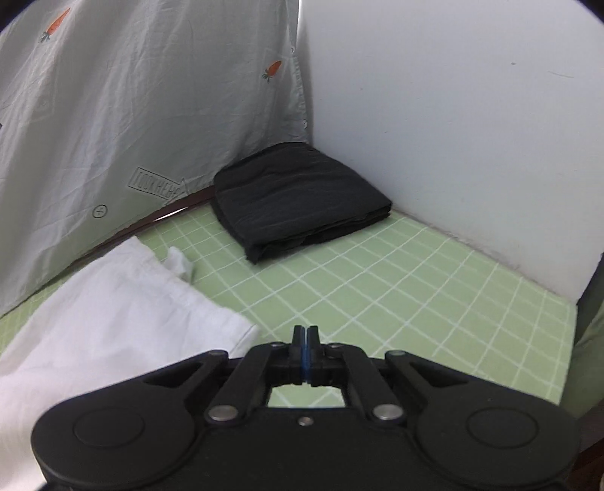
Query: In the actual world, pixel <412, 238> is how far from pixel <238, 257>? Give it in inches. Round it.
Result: about 10 inches
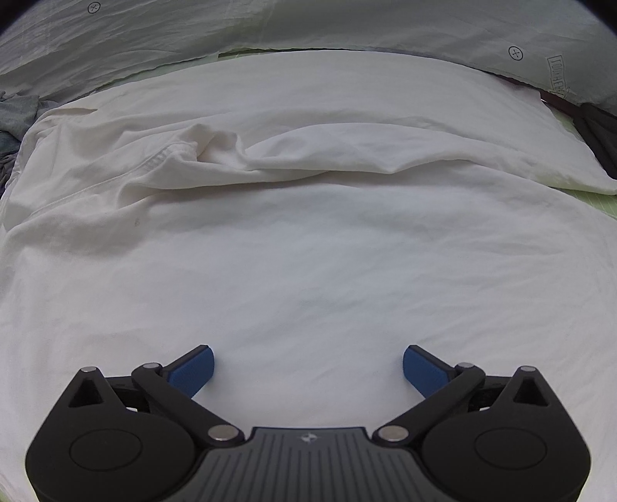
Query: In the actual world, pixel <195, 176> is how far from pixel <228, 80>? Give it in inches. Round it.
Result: about 8 inches
